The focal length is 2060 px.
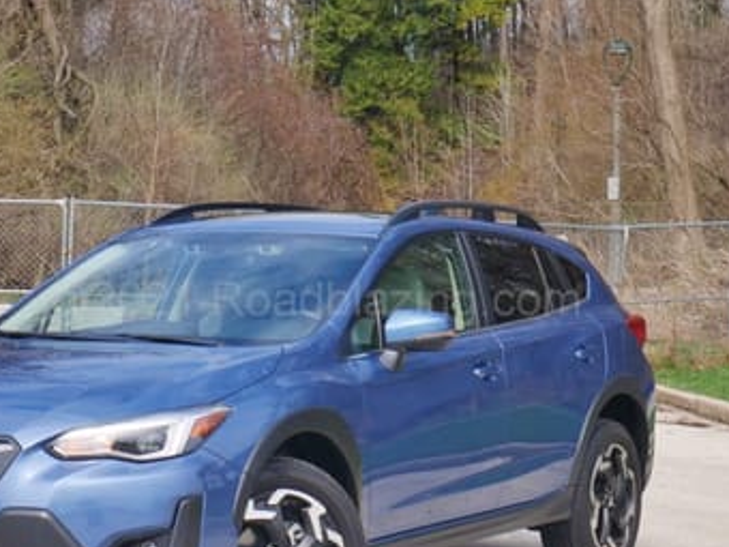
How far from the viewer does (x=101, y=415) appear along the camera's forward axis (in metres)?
6.95

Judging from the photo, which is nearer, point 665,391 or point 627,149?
point 665,391

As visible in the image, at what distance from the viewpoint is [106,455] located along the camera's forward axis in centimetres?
688

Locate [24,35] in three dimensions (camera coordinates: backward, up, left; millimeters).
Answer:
(-37951, 4431, 6316)

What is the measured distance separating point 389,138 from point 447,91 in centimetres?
400

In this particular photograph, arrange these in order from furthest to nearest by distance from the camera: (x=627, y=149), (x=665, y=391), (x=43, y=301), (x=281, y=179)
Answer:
(x=281, y=179), (x=627, y=149), (x=665, y=391), (x=43, y=301)

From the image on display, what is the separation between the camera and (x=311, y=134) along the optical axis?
218 ft

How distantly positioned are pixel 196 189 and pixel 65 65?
6.11m

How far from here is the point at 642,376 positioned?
10168mm

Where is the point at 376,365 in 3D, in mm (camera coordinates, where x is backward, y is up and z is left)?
(-8067, -359, -45)

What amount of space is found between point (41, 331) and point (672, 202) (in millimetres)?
29926

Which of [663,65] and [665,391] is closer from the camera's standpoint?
[665,391]

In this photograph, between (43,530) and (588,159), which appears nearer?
(43,530)

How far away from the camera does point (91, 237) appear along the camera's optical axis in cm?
2987

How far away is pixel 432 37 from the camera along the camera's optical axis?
75738mm

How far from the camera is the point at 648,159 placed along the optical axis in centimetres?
4711

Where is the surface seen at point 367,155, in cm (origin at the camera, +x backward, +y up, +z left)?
(-7302, 417, -11)

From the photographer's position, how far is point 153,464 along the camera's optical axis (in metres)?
6.91

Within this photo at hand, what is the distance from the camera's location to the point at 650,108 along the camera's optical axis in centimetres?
4408

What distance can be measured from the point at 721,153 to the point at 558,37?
1946 cm

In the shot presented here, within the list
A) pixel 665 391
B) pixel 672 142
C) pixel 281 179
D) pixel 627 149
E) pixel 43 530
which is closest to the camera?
pixel 43 530

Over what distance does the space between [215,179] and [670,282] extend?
53.7ft

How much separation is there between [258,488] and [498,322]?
7.32 feet
